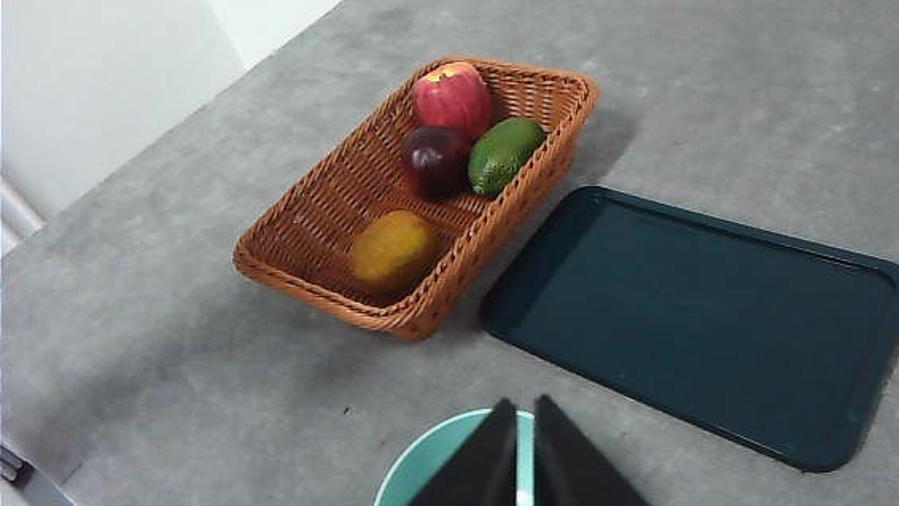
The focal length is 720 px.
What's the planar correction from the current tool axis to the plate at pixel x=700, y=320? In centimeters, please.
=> right 12.2 centimeters / down 15.1 centimeters
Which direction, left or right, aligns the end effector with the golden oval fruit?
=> left
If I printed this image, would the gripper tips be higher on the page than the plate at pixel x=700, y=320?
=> no
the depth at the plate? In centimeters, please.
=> 48.9 centimeters
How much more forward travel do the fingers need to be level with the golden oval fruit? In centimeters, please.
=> 39.9 centimeters
